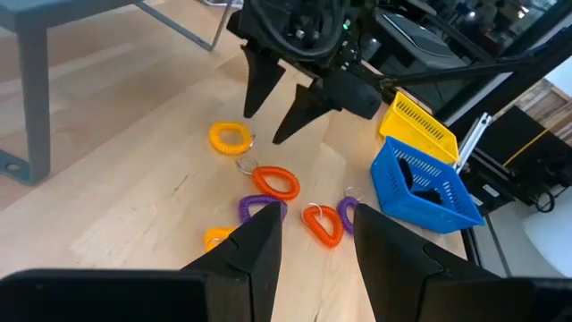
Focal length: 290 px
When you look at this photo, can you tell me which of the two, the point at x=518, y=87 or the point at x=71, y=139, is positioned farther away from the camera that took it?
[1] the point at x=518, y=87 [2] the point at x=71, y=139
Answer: 1
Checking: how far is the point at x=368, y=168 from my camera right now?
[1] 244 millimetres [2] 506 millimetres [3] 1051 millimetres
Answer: 2
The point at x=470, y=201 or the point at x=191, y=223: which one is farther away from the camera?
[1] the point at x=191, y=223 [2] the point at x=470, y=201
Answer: 2
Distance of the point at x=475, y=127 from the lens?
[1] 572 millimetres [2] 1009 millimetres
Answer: 1
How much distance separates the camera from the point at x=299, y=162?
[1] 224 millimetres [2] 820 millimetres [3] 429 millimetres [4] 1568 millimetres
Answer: 3
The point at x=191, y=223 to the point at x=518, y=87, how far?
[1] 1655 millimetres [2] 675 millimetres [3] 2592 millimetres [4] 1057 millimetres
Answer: 2
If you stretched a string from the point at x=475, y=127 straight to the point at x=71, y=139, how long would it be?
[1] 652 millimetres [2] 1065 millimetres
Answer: 1
